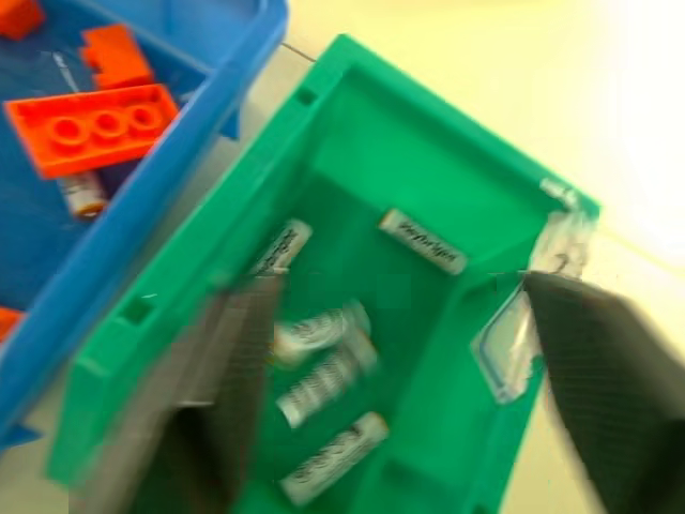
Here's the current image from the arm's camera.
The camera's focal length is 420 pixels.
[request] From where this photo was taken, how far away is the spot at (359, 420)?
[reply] 0.195 meters
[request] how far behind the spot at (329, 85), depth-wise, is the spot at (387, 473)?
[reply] 0.037 meters
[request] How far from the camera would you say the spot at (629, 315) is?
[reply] 0.072 meters
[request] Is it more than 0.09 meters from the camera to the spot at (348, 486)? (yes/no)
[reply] Yes
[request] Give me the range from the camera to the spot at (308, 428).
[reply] 0.191 meters
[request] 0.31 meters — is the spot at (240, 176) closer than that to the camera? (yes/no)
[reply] Yes
